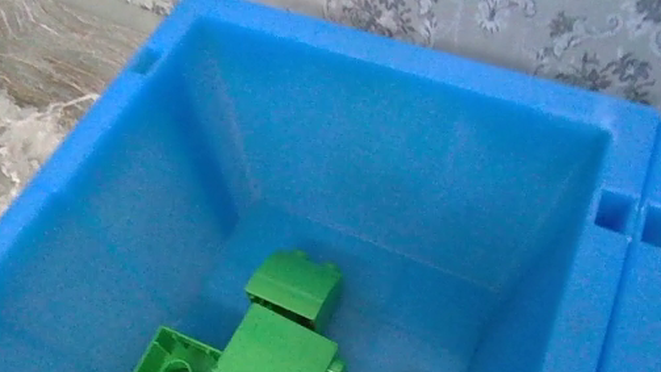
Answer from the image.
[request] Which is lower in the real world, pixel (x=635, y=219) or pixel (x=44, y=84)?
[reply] Pixel (x=44, y=84) is lower.
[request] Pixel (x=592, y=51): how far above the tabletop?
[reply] Its height is 5.8 centimetres.
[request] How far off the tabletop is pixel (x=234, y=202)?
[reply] It's 2.2 centimetres up.
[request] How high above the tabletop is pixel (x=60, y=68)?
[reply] It's 0.0 centimetres up.
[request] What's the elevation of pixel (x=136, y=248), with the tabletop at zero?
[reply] Its height is 6.3 centimetres.
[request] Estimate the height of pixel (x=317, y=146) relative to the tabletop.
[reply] Its height is 7.3 centimetres.
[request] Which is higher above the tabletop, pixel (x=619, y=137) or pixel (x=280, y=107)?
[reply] It's pixel (x=619, y=137).
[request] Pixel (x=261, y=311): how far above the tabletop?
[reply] Its height is 3.8 centimetres.
